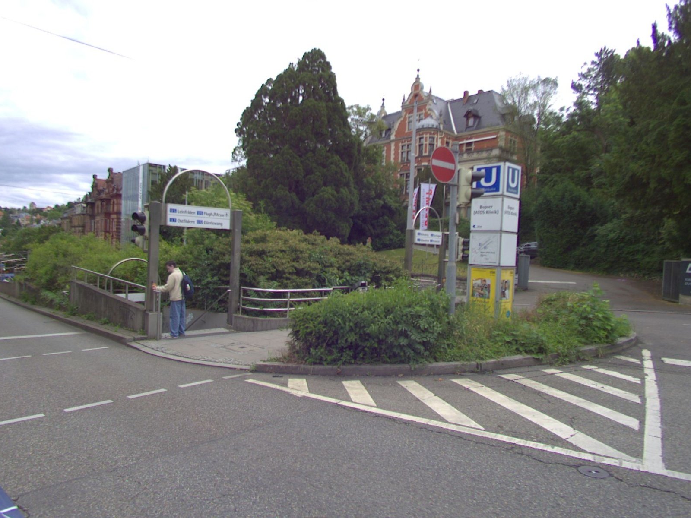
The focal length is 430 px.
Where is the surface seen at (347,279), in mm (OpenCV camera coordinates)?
(12, 614, 13503)

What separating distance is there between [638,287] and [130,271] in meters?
27.3

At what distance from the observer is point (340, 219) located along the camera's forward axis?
121 ft

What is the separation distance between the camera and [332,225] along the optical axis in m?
35.9

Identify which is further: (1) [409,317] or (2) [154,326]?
(2) [154,326]

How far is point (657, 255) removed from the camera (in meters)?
28.2

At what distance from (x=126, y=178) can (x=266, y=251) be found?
72761 mm

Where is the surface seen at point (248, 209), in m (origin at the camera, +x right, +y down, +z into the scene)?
(-3.17, -1.57, 13.71)

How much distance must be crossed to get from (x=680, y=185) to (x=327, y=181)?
900 inches

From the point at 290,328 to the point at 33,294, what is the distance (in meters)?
20.0

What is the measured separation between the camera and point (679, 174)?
1796cm

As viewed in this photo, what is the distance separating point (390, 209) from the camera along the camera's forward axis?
43.4 meters

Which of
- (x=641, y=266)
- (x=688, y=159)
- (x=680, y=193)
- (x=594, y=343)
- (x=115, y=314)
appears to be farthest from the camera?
(x=641, y=266)

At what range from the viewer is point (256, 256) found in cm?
1191

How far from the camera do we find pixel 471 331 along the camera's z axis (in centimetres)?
727

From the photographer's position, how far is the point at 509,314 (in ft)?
25.0

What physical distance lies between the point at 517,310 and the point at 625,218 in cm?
3490

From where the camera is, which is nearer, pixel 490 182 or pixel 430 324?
pixel 430 324

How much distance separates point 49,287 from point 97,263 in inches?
250

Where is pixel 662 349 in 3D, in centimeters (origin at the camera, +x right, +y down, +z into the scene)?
(568, 159, 820)

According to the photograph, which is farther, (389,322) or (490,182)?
(490,182)

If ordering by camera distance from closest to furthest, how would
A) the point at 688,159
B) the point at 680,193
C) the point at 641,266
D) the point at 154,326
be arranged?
the point at 154,326
the point at 688,159
the point at 680,193
the point at 641,266

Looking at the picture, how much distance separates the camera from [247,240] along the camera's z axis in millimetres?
12693
